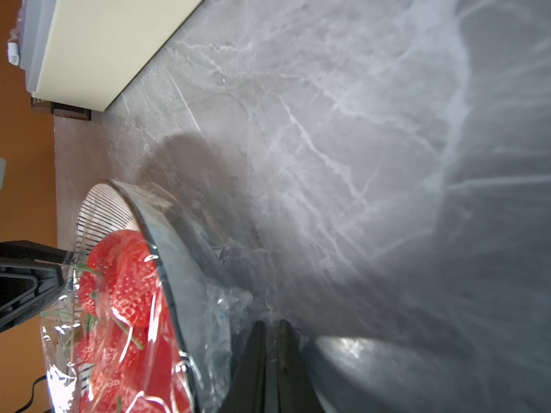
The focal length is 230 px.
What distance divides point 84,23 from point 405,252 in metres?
0.20

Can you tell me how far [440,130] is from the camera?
0.06 meters

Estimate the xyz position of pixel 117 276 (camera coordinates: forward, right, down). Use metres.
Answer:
(0.126, -0.087, 0.036)

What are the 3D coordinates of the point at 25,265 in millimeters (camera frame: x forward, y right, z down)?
(165, -182, 40)

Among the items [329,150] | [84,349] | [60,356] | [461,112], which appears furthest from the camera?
[60,356]

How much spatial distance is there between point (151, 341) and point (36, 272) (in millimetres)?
141

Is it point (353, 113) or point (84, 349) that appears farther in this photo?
point (84, 349)

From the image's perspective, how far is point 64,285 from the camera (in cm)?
19.6

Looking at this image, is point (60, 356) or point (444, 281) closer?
point (444, 281)

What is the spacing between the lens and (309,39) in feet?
0.28

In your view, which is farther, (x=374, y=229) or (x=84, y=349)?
(x=84, y=349)

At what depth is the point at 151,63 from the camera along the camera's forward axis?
0.18 meters

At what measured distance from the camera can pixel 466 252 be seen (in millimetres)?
60

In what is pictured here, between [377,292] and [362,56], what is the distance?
0.07m

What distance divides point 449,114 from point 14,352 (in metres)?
0.91

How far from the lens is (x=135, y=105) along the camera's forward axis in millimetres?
199

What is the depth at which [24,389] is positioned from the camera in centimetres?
56.7

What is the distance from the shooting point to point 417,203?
0.07 metres

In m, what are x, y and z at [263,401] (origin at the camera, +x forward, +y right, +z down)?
(0.078, -0.004, 0.060)

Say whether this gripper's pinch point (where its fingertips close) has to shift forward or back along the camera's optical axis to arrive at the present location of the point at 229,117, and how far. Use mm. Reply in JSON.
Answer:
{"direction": "forward", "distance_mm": 22}

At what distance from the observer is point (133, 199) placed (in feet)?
0.35

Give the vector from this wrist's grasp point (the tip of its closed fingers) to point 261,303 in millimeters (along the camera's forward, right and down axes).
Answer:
(12, -5, -7)

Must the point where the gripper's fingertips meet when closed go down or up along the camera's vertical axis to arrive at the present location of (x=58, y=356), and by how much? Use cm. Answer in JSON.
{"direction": "down", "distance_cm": 5.3}

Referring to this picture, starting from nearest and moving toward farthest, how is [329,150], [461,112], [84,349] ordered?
[461,112], [329,150], [84,349]

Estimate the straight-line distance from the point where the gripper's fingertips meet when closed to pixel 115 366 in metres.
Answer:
0.09

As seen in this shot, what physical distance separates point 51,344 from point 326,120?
0.810ft

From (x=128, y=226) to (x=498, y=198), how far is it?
16.5 cm
